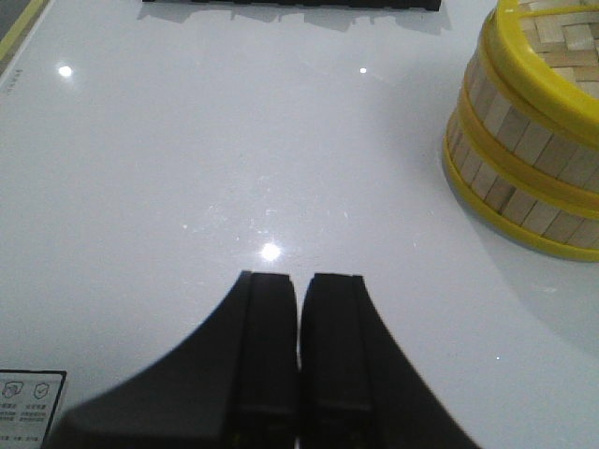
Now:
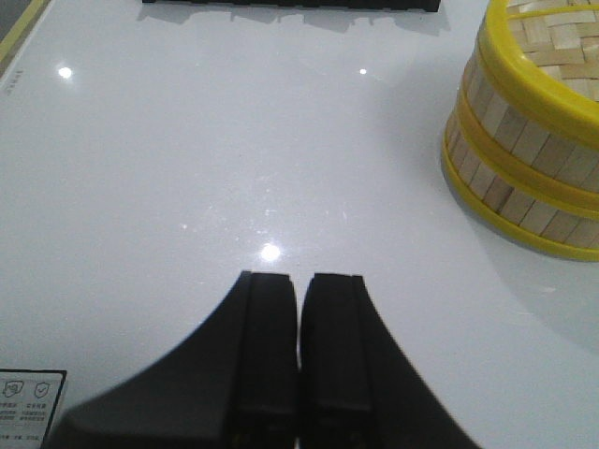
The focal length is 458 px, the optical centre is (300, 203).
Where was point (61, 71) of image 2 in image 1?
[61, 70]
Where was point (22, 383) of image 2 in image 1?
[22, 383]
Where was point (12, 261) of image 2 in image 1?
[12, 261]
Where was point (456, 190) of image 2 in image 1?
[457, 190]
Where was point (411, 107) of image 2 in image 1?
[412, 106]
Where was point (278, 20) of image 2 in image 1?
[278, 18]
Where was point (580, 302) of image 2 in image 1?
[582, 303]
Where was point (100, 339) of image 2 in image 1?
[100, 339]
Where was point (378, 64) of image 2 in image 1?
[379, 63]
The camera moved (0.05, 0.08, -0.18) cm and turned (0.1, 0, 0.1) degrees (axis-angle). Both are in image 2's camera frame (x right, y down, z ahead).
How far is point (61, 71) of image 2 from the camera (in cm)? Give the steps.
Match in image 1: (61, 70)
Lens distortion: small
Without the rotation = (61, 70) rotated by (-0.1, 0, -0.1) degrees = (61, 71)
Shift in x = 61 - 61 = 0 px, too small to triangulate
Estimated depth ~ 53.4 cm
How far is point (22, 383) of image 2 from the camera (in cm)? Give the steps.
Match in image 1: (22, 383)
Lens distortion: small
Without the rotation = (22, 383) rotated by (-0.1, 0, -0.1) degrees = (22, 384)
Shift in y = 384 - 383 = 1 px, too small to triangulate
Estimated depth ~ 31.8 cm
